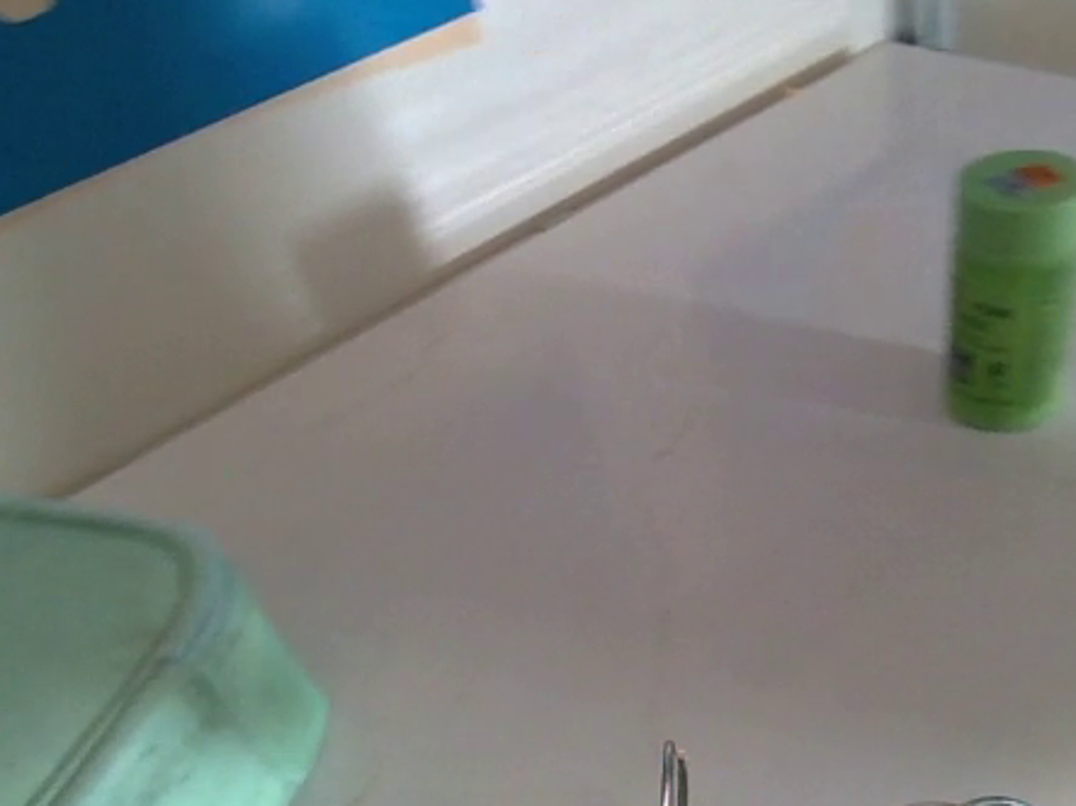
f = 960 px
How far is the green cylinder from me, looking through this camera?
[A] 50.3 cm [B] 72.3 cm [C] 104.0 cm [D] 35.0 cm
D
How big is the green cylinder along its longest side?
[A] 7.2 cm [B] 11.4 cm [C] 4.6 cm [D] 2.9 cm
B
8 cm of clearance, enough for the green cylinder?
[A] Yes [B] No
A
